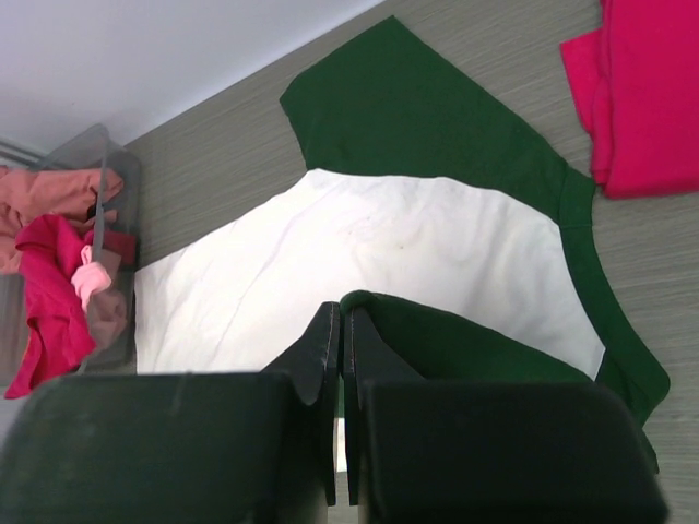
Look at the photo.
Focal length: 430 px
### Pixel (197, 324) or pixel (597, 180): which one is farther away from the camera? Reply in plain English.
pixel (197, 324)

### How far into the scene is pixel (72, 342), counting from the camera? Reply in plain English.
That's 0.565 metres.

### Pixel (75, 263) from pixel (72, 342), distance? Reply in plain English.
Around 0.127 metres.

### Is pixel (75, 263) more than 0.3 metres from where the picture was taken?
yes

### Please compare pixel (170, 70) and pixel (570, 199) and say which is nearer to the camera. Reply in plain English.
Looks like pixel (570, 199).

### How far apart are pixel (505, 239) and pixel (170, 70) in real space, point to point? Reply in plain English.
It's about 0.561 metres.

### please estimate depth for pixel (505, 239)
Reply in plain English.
Looks like 0.406 metres.

